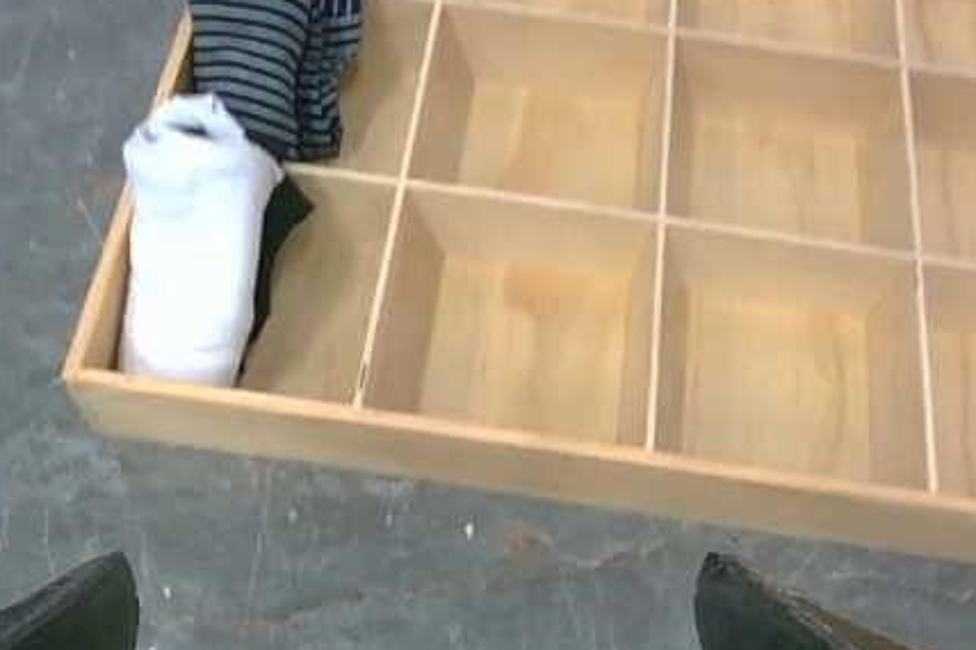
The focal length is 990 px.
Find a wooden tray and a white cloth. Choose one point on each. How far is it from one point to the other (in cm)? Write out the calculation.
Wooden tray: pixel (730, 265), depth ~ 42.4 cm
White cloth: pixel (206, 176), depth ~ 36.4 cm
Gap in the image plane ~ 21.4 cm
Depth gap = 42.4 - 36.4 = 6.0 cm
Straight-line distance = sqrt(gap in the image plane**2 + depth gap**2) = sqrt(21.4**2 + 6.0**2) = 22.2 cm
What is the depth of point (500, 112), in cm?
48.5
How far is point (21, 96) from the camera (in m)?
0.48
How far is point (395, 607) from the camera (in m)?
0.39
